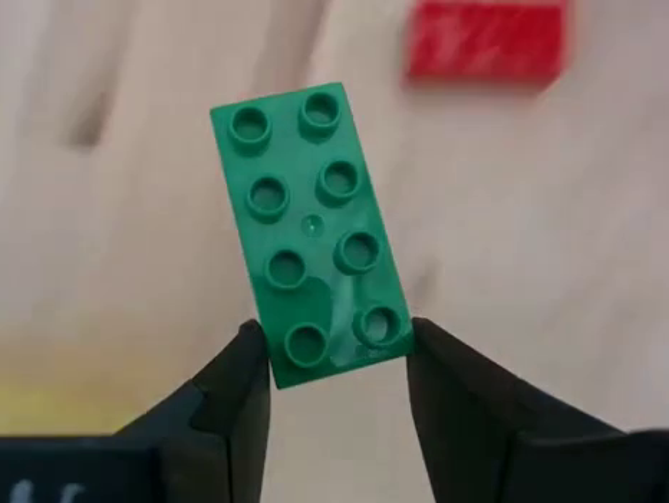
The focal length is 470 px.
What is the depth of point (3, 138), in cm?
23.7
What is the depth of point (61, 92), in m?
0.23
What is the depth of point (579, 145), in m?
0.20
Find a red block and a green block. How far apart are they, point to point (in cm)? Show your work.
Red block: pixel (496, 42), depth ≈ 19.1 cm
Green block: pixel (328, 289), depth ≈ 10.1 cm
Offset across the image ≈ 12.4 cm
Depth offset = 19.1 − 10.1 = 9.0 cm
Total distance = √(offset across the image² + depth offset²) = √(12.4² + 9.0²) = 15.3 cm
